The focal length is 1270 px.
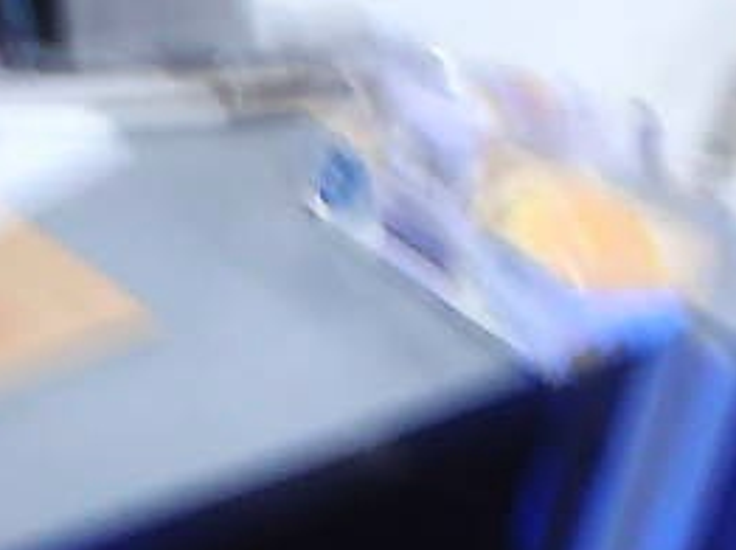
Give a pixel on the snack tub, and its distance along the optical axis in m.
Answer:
(546, 220), 0.403 m

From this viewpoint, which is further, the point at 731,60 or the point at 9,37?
the point at 731,60

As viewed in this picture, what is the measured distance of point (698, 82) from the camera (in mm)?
1131

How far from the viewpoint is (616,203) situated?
1.367 feet

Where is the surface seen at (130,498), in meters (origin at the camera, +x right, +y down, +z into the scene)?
(-0.061, 0.058, 0.324)

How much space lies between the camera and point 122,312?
1.300 feet

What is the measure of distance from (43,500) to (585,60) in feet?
2.523

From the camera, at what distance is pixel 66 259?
0.417 metres

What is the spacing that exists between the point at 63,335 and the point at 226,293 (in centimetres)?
5.9

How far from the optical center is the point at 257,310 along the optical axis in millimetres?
411

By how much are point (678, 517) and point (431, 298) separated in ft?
0.424

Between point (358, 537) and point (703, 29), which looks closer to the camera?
point (358, 537)

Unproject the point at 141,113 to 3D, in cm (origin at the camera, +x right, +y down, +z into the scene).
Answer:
(-9.2, -6.5, 52.0)

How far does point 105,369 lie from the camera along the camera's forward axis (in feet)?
1.215

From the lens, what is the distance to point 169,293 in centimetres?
41.1

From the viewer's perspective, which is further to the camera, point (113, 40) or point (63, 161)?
point (113, 40)

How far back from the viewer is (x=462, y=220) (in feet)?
1.357

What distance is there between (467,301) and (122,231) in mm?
122
